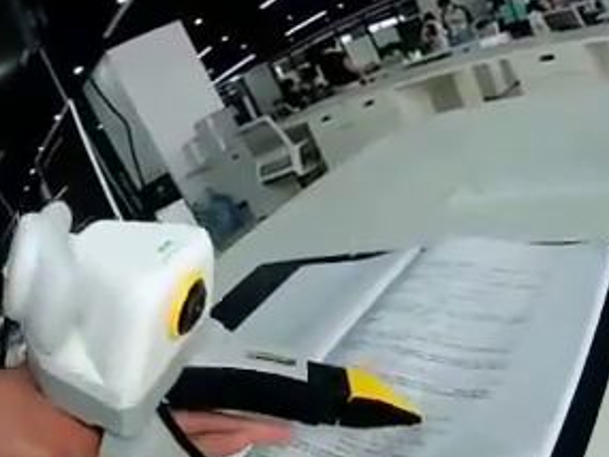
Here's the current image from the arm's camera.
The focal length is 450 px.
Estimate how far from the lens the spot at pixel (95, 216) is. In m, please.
0.727
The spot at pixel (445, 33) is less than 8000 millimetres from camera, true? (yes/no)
yes
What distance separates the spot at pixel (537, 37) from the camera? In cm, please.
260.1
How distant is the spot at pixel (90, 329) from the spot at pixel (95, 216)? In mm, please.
658
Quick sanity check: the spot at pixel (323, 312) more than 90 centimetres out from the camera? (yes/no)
no
